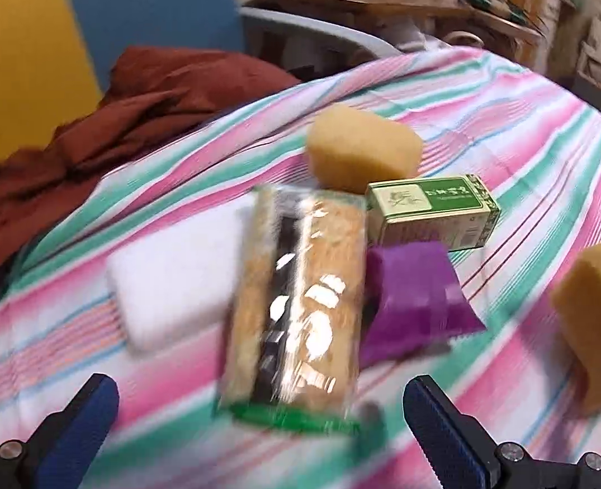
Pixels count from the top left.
the rust-brown cloth located at (66, 170) depth value (cm) = 20.9
nearer of the spot at (525, 152) and the purple pouch = purple pouch
nearer to lens (the spot at (528, 223) / the white foam block) = white foam block
rounded yellow sponge (x, y) = (363, 153)
farther one between the spot at (505, 95) and the spot at (321, 390) = spot at (505, 95)
